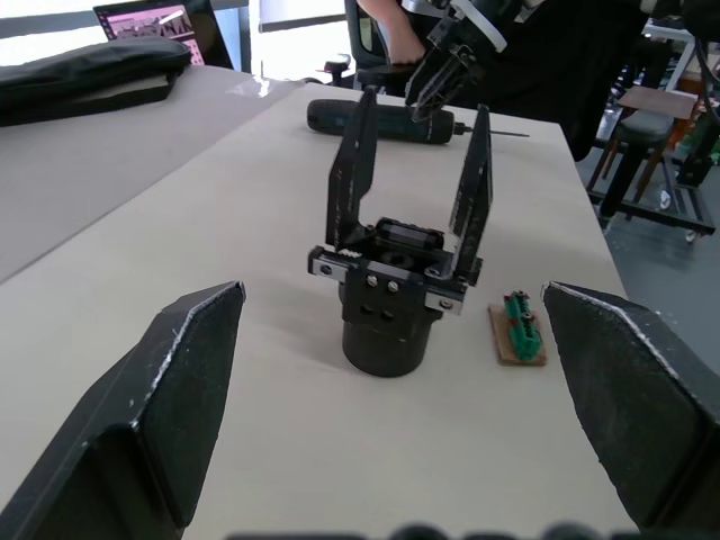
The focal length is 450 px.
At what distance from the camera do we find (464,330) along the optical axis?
27.3 centimetres

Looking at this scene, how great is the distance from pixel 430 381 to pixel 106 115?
1.604 ft

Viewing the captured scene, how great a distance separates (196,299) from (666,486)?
0.081 meters

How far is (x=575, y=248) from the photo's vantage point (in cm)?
36.7

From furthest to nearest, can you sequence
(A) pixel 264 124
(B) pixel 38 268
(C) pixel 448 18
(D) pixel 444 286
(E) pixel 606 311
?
(A) pixel 264 124, (C) pixel 448 18, (B) pixel 38 268, (D) pixel 444 286, (E) pixel 606 311

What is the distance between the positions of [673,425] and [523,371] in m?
0.197

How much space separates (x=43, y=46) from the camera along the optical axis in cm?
82.6

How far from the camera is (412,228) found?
237 mm

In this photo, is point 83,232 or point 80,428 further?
point 83,232

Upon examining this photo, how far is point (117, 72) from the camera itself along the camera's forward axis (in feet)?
1.913

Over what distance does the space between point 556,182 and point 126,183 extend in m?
0.423

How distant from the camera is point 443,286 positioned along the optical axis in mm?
203

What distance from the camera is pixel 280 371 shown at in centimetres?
23.3

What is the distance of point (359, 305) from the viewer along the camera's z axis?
0.207m

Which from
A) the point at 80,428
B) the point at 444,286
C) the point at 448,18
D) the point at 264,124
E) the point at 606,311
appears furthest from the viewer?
the point at 264,124

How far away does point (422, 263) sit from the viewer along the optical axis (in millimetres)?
225

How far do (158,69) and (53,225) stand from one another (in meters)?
0.422

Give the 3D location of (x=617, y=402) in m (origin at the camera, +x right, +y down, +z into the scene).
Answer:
(0.044, 0.022, 0.074)

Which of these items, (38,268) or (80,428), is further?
(38,268)

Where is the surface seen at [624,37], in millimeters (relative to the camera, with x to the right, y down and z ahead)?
(531, -459, 871)

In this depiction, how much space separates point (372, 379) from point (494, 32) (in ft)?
0.950

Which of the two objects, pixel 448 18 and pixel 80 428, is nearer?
pixel 80 428

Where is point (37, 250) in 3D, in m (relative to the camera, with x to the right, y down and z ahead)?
(-0.214, -0.013, 0.297)
